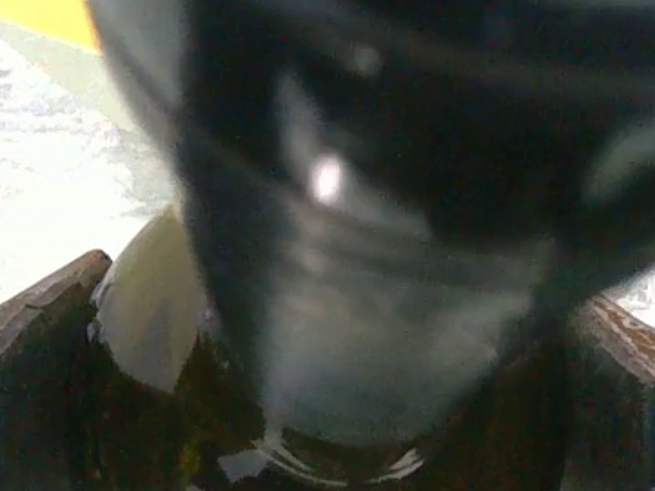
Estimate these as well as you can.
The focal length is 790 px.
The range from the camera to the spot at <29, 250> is 12 inches.
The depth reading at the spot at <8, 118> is 13 inches.
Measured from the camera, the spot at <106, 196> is 13 inches away.
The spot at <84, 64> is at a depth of 10 inches.
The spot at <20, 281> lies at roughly 12 inches from the camera.
